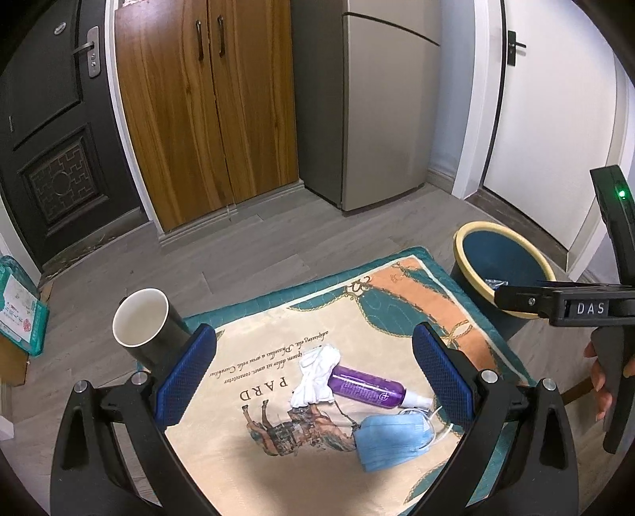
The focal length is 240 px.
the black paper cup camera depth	0.235 metres
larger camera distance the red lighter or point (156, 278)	no red lighter visible
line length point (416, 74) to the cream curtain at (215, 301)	cream curtain not visible
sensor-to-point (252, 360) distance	0.297 metres
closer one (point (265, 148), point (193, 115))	point (193, 115)
